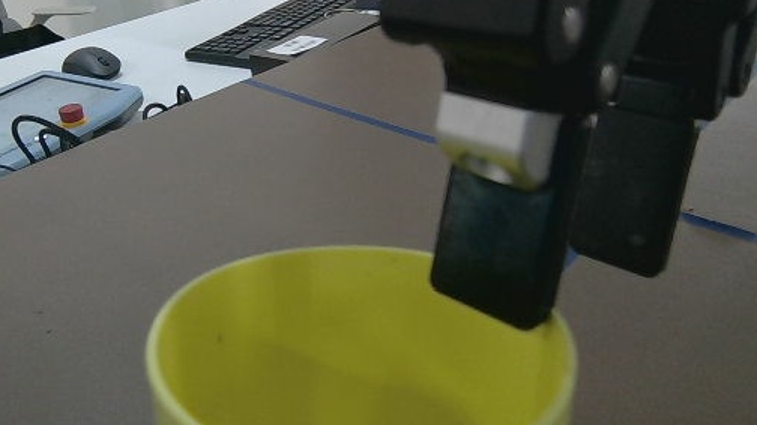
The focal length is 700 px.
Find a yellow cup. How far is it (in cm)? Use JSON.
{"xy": [269, 385], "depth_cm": 14.7}
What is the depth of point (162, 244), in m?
0.469
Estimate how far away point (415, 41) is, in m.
0.117
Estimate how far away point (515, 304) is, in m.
0.133
